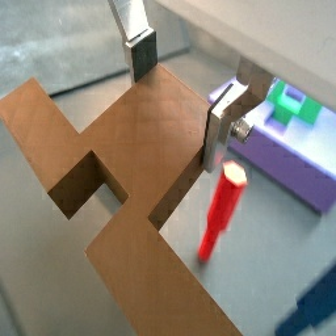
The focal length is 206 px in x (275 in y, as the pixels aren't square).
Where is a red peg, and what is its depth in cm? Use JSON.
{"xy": [220, 210], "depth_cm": 19.5}
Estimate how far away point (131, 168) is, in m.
0.121
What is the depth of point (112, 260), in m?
0.100
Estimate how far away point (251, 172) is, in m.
0.355
